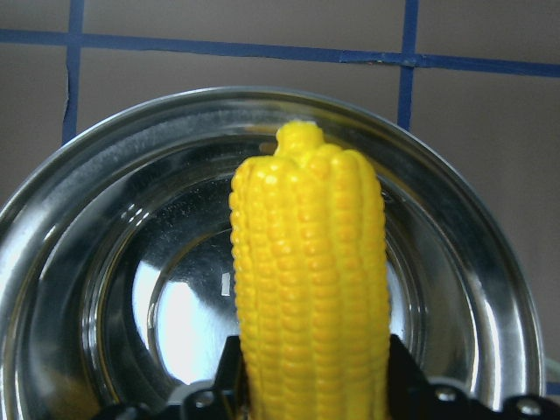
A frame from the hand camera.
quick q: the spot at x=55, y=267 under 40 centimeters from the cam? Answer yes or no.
yes
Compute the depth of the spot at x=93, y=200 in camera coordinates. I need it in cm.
Roughly 17.8 centimeters from the viewpoint.
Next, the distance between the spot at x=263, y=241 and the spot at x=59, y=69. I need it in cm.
approx 25.1 centimeters
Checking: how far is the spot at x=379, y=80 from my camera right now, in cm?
29.9 centimeters.
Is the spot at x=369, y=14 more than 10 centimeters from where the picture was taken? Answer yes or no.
yes
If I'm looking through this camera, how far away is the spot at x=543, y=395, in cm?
Its depth is about 16.6 centimeters.
